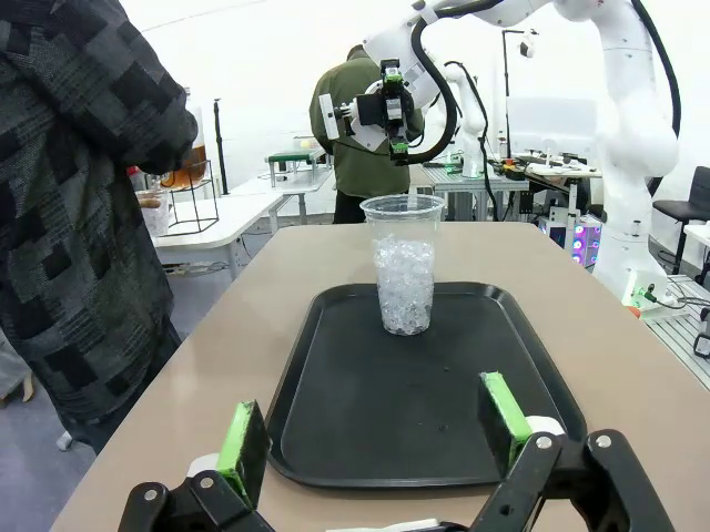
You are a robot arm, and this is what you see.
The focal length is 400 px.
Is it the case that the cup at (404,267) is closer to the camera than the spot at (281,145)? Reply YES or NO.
YES

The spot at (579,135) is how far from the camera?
roughly 2.03 m

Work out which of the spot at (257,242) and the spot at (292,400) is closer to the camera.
the spot at (292,400)

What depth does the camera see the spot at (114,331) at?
roughly 0.43 m

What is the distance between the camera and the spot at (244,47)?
roughly 3.07 m

